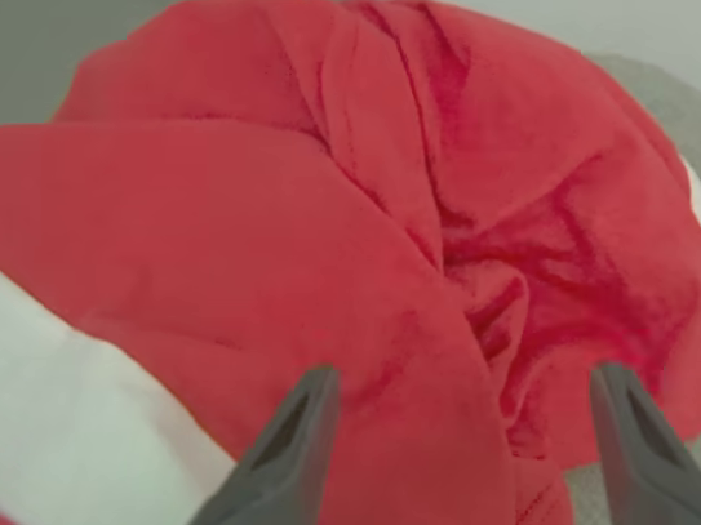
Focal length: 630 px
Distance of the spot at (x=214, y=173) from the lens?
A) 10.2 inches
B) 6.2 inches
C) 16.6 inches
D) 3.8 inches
B

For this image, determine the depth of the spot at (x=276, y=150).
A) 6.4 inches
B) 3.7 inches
A

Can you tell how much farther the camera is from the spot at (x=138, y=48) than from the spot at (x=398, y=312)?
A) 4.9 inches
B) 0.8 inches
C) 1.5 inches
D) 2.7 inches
C

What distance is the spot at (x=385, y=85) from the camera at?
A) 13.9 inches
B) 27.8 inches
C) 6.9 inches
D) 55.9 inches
C

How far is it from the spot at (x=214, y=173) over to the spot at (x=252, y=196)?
0.4 inches

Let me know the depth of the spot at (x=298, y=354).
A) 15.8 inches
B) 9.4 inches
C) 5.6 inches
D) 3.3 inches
C

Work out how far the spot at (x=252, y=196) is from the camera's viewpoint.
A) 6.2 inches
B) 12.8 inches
A

